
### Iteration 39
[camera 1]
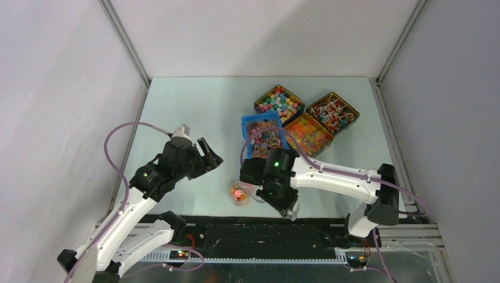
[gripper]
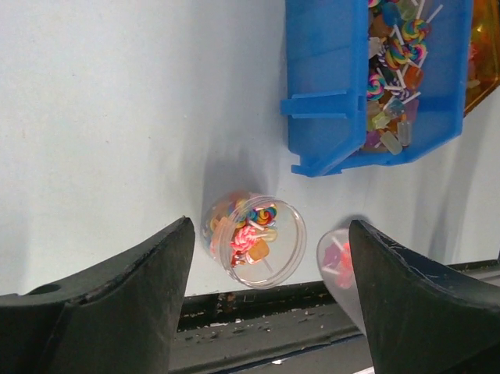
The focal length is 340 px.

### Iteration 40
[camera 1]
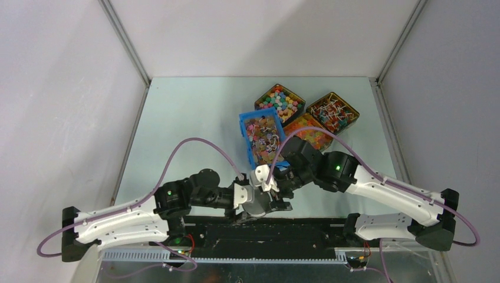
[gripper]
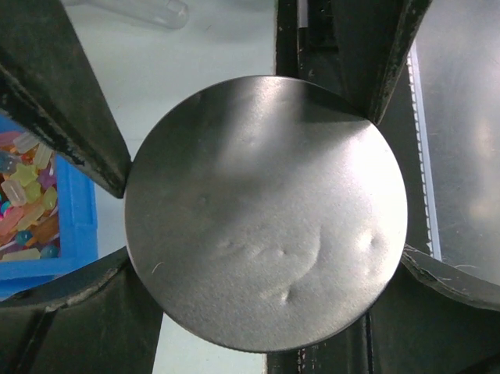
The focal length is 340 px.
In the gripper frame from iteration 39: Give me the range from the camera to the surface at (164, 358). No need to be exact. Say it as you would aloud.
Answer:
twelve centimetres
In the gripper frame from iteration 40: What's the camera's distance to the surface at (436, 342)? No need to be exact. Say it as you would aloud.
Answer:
seven centimetres
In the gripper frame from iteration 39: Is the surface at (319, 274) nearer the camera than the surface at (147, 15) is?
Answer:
nope
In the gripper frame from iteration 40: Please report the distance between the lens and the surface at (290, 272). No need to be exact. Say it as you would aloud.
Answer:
nine centimetres
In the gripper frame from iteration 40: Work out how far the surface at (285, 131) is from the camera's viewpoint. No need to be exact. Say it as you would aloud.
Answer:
ten centimetres
